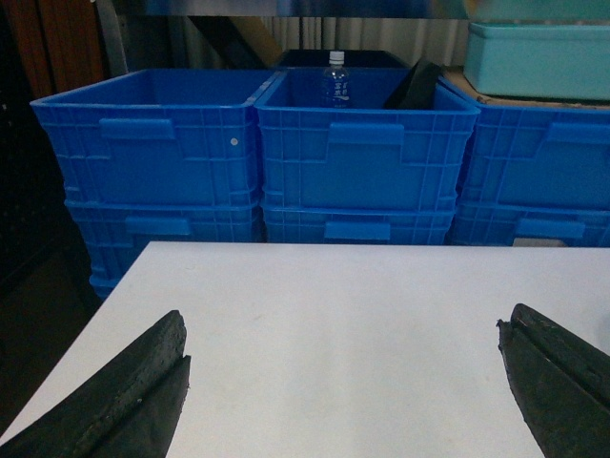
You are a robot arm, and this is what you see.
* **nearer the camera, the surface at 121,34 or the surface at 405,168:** surface at 405,168
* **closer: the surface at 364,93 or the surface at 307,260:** surface at 307,260
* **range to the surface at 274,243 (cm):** 64.8
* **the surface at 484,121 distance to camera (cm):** 56.8
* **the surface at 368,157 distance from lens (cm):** 56.1
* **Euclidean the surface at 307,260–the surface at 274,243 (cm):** 9.6
